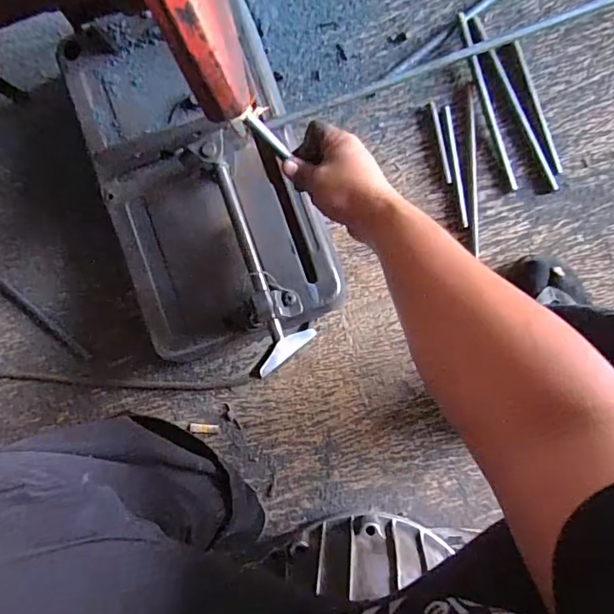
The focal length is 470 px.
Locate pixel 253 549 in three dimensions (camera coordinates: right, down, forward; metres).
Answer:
(-0.071, 0.325, 0.613)

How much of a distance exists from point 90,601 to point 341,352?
428 mm

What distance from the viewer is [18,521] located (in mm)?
280

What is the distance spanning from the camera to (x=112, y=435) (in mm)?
468

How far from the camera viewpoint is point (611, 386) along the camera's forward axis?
0.248 metres

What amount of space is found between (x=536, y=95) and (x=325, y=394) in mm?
494

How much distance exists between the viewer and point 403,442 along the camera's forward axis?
2.096 feet

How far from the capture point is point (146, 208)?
2.031ft

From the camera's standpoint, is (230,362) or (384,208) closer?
(384,208)

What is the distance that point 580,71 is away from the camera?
25.42 inches

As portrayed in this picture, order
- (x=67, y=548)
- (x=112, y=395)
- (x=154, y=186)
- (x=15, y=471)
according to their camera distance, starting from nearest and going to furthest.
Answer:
1. (x=67, y=548)
2. (x=15, y=471)
3. (x=154, y=186)
4. (x=112, y=395)

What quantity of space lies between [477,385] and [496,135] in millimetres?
485

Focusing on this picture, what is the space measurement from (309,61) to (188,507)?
599 mm

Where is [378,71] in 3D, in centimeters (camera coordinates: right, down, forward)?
(9.9, -32.2, 67.1)

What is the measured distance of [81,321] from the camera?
0.695 meters

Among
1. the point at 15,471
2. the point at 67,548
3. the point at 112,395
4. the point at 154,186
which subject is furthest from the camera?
the point at 112,395

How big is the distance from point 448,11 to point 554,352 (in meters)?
0.589

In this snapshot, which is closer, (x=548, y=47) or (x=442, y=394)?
(x=442, y=394)

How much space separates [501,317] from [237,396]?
17.66 inches

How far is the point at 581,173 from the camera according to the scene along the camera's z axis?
64.1cm

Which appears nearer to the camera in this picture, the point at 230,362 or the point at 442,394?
the point at 442,394

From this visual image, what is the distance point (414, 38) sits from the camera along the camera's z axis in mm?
669

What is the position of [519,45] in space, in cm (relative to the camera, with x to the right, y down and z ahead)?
(28.3, -34.6, 64.5)
